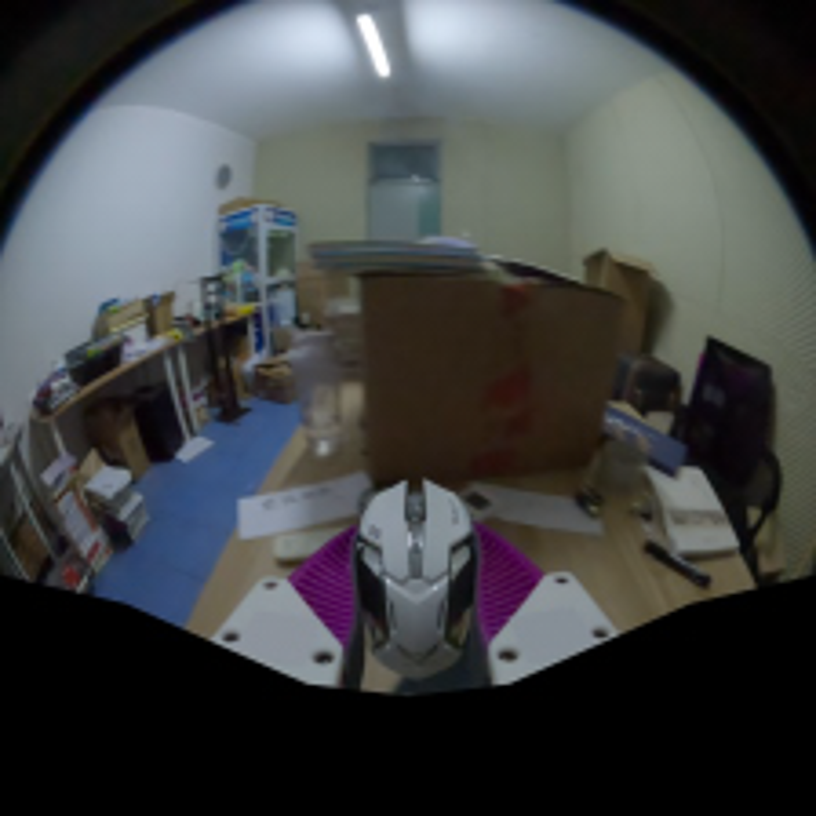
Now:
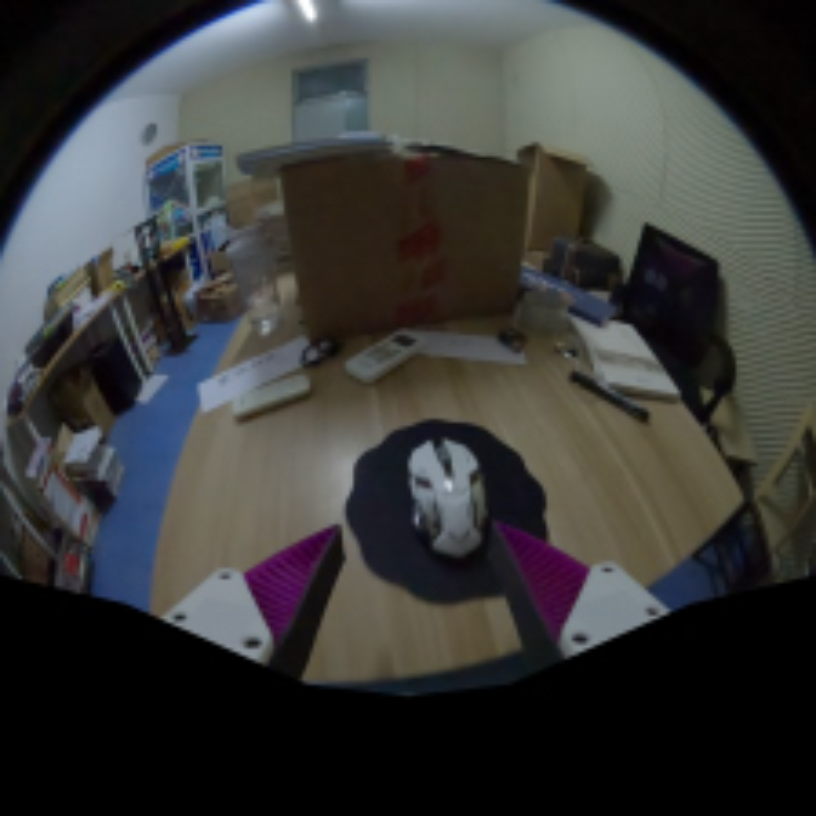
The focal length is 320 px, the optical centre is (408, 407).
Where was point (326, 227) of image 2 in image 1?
[405, 360]
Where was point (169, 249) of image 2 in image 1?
[233, 313]
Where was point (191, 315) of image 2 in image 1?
[247, 387]
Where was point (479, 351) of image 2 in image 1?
[555, 516]
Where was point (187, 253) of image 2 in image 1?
[251, 321]
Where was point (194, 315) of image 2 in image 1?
[250, 387]
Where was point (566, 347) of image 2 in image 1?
[642, 510]
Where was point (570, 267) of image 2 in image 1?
[632, 388]
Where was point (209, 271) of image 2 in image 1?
[271, 346]
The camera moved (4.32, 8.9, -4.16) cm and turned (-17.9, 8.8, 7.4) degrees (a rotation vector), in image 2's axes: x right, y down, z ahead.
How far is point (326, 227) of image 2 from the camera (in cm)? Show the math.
Same point in image 1: (405, 360)
Lens distortion: too large to triangulate
Depth ≈ 40.9 cm
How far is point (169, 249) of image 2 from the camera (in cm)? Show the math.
Same point in image 1: (233, 313)
Lens distortion: too large to triangulate
Depth ≈ 195.7 cm
